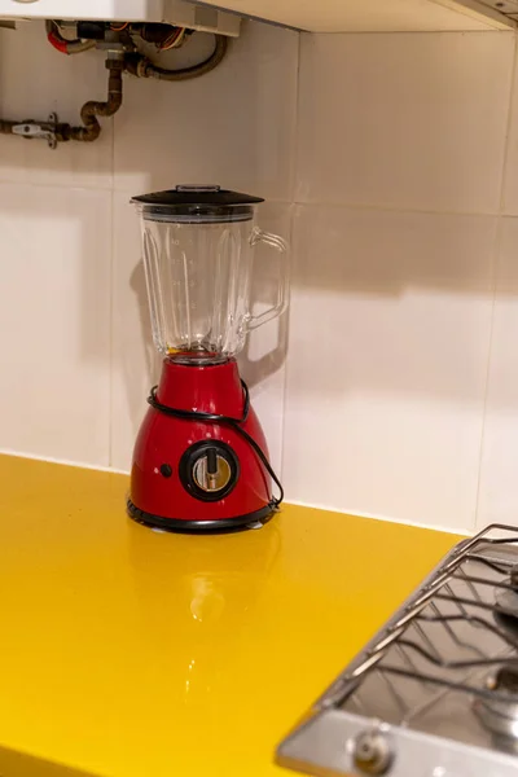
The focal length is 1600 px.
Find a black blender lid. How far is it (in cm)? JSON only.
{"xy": [197, 197], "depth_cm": 177.5}
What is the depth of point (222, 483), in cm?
182.7
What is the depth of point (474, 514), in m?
1.86
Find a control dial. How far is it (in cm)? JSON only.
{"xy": [209, 470], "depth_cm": 181.6}
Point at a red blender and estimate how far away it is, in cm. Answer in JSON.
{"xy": [201, 365], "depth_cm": 183.1}
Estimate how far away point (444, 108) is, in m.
1.79
